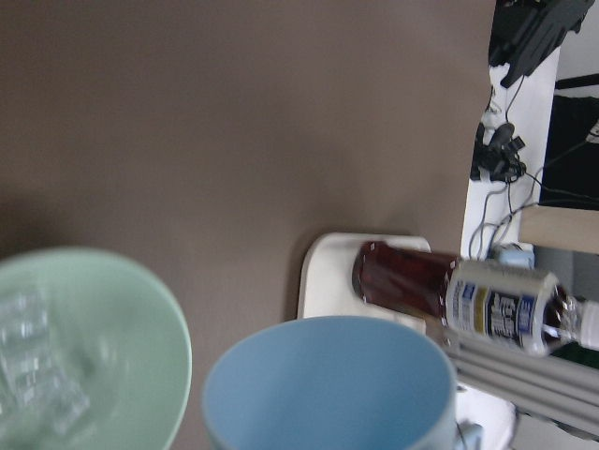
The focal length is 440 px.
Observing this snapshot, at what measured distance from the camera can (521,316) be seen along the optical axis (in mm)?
326

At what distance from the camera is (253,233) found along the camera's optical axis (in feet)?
1.133

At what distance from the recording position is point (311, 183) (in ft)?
1.253

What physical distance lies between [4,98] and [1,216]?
5.4 cm

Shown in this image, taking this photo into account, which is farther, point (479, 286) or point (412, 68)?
point (412, 68)

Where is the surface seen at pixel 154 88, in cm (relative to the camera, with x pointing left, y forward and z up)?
(8.4, 25.1, 8.0)

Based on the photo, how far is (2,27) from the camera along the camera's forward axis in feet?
0.623

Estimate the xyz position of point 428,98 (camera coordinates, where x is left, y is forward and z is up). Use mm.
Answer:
(-148, 503, 149)

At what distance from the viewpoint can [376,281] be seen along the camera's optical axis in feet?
1.376

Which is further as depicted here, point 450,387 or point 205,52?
point 205,52

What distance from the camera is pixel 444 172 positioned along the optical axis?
592 mm

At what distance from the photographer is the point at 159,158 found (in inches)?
10.48

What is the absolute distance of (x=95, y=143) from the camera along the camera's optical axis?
0.766 feet

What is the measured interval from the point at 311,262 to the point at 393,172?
15.9cm

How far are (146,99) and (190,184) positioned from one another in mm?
61

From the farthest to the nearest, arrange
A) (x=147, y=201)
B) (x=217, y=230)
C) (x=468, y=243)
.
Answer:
1. (x=468, y=243)
2. (x=217, y=230)
3. (x=147, y=201)

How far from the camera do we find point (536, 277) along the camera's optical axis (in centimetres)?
33.5

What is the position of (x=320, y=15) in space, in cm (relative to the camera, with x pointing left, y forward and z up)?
(-1.6, 33.6, 16.4)

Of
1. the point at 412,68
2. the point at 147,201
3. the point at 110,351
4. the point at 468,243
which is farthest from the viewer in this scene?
the point at 468,243

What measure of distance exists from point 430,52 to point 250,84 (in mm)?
268

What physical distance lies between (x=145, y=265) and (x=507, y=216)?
0.818 meters

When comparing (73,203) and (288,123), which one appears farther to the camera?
(288,123)

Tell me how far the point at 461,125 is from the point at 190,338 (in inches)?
18.10
